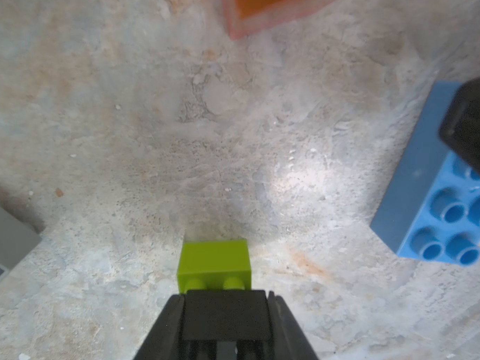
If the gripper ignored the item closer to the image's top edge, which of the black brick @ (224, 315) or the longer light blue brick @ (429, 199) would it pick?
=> the black brick
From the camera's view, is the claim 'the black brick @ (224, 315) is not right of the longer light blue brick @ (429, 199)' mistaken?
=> no
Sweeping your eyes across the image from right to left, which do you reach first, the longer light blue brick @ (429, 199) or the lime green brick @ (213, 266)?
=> the longer light blue brick
